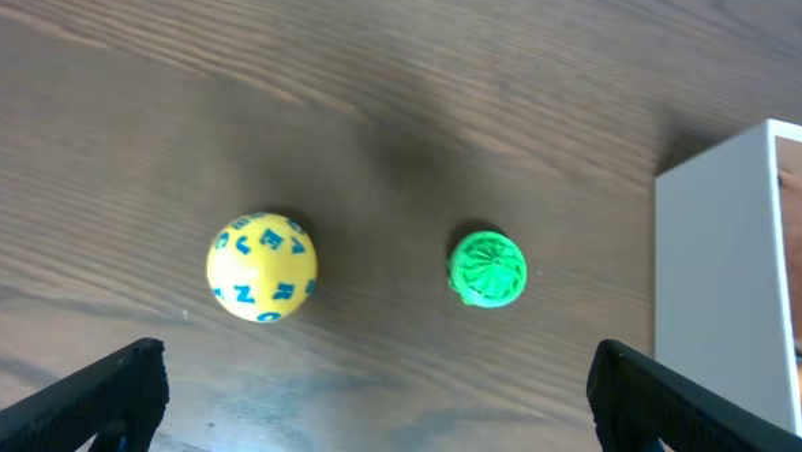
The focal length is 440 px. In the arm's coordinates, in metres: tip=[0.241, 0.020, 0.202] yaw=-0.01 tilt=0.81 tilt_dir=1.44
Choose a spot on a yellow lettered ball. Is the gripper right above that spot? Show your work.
Yellow lettered ball: at (261, 256)
Where the gripper would land: (328, 365)
Offset right in the picture ≈ -0.042 m
Offset up in the picture ≈ 0.058 m
Picture right, in the arm's axes = (cos(yaw), sin(yaw)) = (cos(-0.01), sin(-0.01)) = (1.000, -0.010)
Picture up, in the arm's axes = (-sin(yaw), cos(yaw)) = (0.010, 1.000)
Move = offset right × picture right + offset up × picture up = -0.042 × (1.000, -0.010) + 0.058 × (0.010, 1.000) = (-0.041, 0.058) m
Goal = tip + move = (0.241, 0.020) + (-0.041, 0.058) = (0.200, 0.078) m
Distance to move = √((-0.041)² + 0.058²) = 0.071 m
Lined up (within 0.02 m)? 0.071 ≥ 0.02, so no
